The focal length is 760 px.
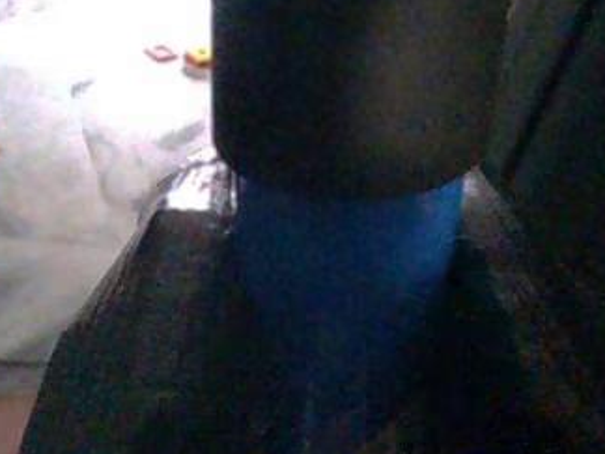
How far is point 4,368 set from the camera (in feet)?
3.43

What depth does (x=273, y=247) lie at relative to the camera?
0.07m

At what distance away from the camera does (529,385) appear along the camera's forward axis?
6.3 cm

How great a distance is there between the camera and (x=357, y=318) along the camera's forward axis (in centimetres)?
7.1

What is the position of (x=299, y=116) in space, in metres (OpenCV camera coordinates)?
(0.000, -0.009, 0.061)

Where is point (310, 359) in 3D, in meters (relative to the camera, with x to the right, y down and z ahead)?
(0.001, 0.012, 0.073)

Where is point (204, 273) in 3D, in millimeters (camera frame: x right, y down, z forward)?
(-9, 4, 70)

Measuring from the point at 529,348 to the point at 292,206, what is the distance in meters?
0.02

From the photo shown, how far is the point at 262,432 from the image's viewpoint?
0.08 meters

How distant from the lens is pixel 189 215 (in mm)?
75

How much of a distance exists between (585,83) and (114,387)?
939 millimetres

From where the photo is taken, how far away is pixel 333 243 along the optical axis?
66 mm

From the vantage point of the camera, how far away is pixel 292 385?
0.245 ft

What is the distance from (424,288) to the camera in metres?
0.07
